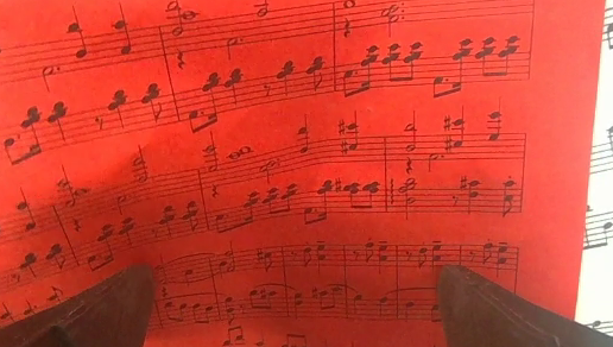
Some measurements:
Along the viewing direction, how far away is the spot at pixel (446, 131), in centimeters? ~13.7 cm
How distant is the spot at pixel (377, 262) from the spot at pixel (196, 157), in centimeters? ~5.9 cm
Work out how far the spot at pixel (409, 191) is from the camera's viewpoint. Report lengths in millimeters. ~143 mm
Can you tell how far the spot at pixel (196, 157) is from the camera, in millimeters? ~142 mm
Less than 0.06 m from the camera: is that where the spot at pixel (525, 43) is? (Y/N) N
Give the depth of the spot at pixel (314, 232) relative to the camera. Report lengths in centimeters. ~14.8 cm
